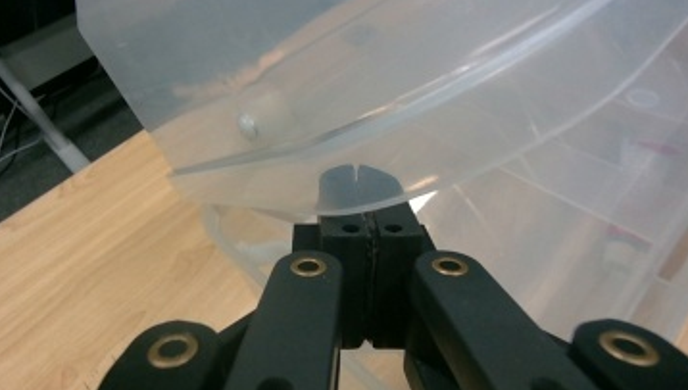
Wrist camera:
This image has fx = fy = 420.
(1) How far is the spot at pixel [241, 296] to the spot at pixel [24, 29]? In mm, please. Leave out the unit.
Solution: 1731
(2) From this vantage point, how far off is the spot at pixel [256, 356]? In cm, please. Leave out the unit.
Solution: 5.6
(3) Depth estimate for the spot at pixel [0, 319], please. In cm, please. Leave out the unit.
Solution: 28.4
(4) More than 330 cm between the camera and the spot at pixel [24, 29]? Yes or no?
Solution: no
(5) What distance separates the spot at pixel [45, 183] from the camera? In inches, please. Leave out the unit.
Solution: 54.6
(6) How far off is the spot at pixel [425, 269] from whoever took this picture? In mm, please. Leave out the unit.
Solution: 78
